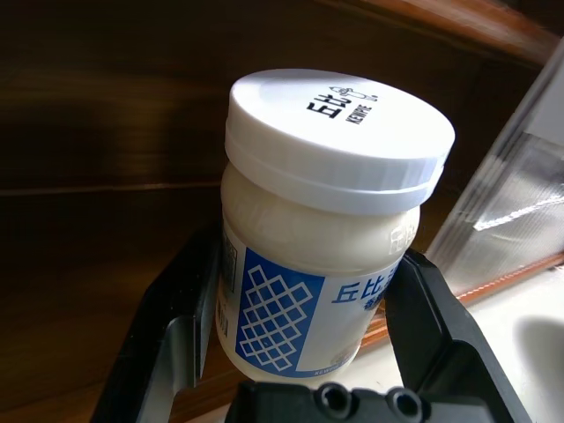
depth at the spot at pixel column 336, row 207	63 mm
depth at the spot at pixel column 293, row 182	62 mm
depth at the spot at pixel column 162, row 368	64 mm
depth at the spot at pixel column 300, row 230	68 mm
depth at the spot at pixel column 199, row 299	71 mm
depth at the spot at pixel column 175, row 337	68 mm
